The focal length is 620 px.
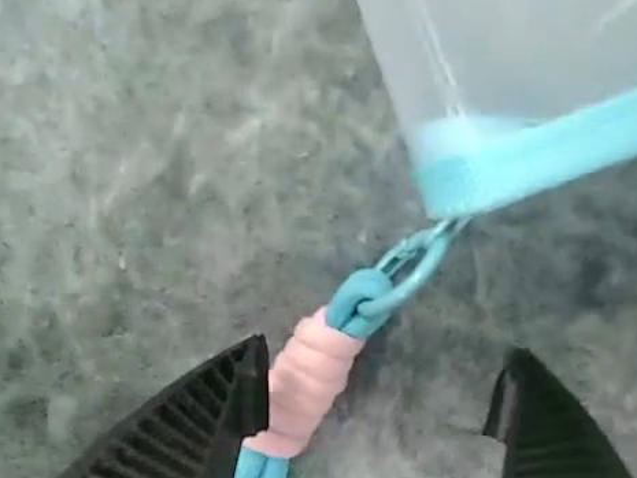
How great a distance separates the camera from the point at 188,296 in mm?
137

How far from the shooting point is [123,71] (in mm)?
132

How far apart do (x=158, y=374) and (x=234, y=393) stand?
3.5 centimetres

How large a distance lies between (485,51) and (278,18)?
0.04m

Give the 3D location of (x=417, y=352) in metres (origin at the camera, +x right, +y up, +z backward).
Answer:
(0.022, -0.025, -0.135)

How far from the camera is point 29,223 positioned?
5.41 inches

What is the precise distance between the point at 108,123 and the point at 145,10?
0.081 ft

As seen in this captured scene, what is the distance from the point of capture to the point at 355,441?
0.14 m

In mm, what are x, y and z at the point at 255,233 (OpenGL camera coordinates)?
(-14, 1, -134)

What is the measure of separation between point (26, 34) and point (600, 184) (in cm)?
12.4

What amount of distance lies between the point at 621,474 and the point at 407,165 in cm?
6.9

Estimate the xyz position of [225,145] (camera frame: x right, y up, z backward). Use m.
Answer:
(-0.020, 0.020, -0.132)

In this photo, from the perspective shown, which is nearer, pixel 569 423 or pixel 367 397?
pixel 569 423

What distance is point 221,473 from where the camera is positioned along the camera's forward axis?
0.328ft

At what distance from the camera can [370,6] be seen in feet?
0.42

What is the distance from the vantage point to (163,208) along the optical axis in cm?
13.5

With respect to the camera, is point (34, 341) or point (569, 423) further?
point (34, 341)

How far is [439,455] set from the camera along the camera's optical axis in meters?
0.14

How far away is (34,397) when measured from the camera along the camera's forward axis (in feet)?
0.47

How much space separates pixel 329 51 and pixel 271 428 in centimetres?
8.1
